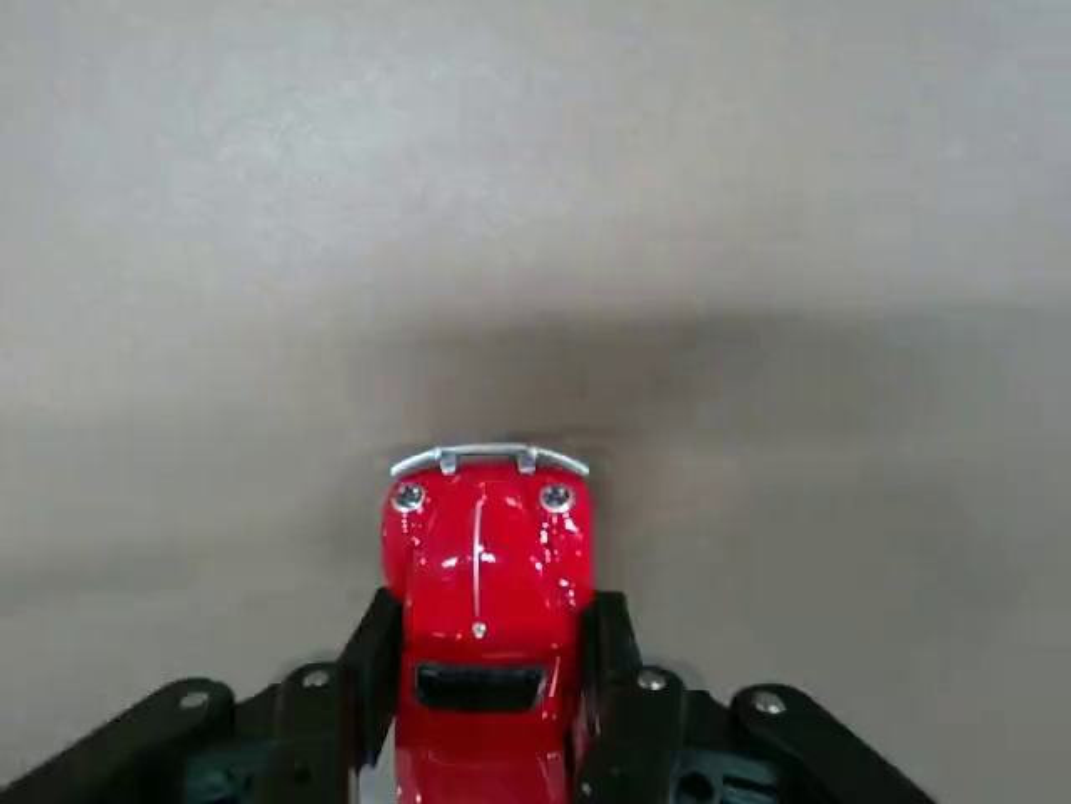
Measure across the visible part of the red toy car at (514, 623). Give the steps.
Physical size ≈ 3.5 cm
Edge pixels: (404, 623), (578, 623)
Apparent size = 578 - 404 = 174 px
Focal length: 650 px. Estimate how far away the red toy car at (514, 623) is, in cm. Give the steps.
Distance from the camera = focal length * physical size / apparent size = 650 * 3.5 / 174 = 13.1 cm
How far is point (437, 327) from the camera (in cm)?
16.2
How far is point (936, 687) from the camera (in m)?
0.179
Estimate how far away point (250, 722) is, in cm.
10.3
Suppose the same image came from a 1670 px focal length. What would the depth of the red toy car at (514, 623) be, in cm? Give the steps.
Distance from the camera = focal length * physical size / apparent size = 1670 * 3.5 / 174 = 33.6 cm
